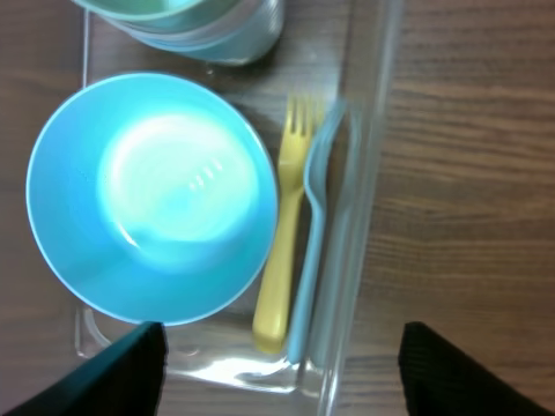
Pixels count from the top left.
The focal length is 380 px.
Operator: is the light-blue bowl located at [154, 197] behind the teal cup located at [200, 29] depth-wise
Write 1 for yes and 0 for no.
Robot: 1
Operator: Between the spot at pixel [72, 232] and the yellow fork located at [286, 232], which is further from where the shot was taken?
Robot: The yellow fork located at [286, 232].
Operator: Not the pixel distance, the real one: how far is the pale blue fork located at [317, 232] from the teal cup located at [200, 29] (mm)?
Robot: Around 141 mm.
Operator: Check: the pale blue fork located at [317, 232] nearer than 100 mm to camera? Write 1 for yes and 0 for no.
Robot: 0
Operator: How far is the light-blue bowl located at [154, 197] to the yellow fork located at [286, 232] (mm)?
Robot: Around 81 mm.
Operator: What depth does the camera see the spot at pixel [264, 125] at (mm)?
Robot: Around 226 mm.
